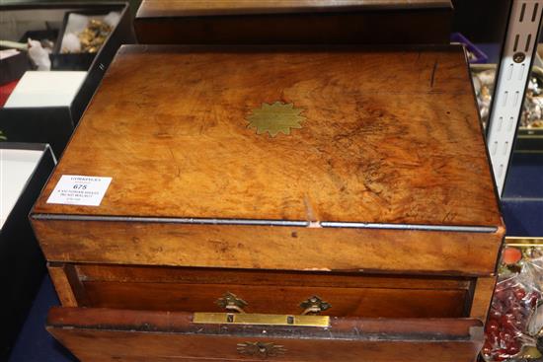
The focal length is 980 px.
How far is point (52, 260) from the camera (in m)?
0.67
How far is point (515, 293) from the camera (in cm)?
78.0
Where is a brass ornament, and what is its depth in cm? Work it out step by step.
Pixel: (275, 118)
Endpoints: (247, 120), (304, 116)
Apparent size = √((304 - 247)² + (120 - 116)²) = 57 px
Actual size ≈ 4.1 cm
Depth = focal length · actual size / apparent size = 980 · 4.1 / 57 = 70.5 cm
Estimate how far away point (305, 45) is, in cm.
77.9
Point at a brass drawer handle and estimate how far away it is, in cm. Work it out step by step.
Pixel: (241, 304)
Endpoints: (215, 302), (331, 306)
Apparent size = √((331 - 215)² + (306 - 302)²) = 116 px
Actual size ≈ 8.1 cm
Depth = focal length · actual size / apparent size = 980 · 8.1 / 116 = 68.4 cm
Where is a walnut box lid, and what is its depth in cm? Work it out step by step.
Pixel: (281, 148)
Endpoints: (68, 148), (483, 148)
Apparent size = 483 - 68 = 415 px
Actual size ≈ 28.6 cm
Depth = focal length · actual size / apparent size = 980 · 28.6 / 415 = 67.5 cm
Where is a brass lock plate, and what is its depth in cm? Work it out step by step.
Pixel: (260, 320)
Endpoints: (193, 318), (329, 321)
Apparent size = √((329 - 193)² + (321 - 318)²) = 136 px
Actual size ≈ 9.2 cm
Depth = focal length · actual size / apparent size = 980 · 9.2 / 136 = 66.3 cm
